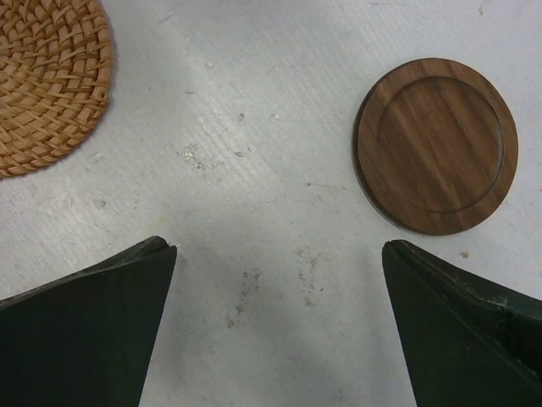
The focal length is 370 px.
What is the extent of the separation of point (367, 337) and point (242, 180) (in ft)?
0.323

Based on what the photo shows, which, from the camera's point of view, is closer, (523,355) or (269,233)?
(523,355)

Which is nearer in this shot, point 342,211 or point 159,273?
point 159,273

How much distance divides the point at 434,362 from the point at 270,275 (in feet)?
0.287

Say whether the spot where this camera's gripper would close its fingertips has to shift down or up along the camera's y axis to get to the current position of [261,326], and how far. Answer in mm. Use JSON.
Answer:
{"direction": "down", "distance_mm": 40}

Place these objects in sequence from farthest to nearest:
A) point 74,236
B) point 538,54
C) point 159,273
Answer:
point 538,54 → point 74,236 → point 159,273

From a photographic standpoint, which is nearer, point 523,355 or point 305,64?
point 523,355

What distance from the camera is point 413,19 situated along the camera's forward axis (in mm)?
188

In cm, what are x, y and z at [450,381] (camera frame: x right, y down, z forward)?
(4.6, 4.6, 9.2)

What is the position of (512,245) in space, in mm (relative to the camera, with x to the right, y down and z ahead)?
(130, 23, 192)

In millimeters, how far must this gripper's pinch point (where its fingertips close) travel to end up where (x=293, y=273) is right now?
32

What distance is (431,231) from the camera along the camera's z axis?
0.591ft

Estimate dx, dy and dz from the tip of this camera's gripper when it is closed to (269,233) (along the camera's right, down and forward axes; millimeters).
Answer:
(-3, -4, 26)

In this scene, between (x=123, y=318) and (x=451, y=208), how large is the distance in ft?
0.513

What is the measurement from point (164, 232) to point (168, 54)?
0.082m

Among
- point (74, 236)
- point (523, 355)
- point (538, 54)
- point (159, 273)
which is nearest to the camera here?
point (523, 355)

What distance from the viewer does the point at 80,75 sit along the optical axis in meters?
0.161

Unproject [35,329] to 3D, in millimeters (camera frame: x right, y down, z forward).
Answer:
(-44, 24, 70)

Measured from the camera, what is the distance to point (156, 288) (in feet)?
0.443

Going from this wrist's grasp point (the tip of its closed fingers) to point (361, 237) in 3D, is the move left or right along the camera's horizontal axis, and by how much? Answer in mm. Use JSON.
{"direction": "right", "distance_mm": 43}

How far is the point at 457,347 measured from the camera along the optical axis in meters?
0.088

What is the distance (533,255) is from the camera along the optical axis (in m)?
0.194

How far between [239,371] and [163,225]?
0.250 ft

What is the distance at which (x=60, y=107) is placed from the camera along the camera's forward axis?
0.525 feet

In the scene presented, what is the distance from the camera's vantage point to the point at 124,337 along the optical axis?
0.354ft

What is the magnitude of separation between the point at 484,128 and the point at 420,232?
64 millimetres

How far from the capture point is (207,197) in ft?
0.563
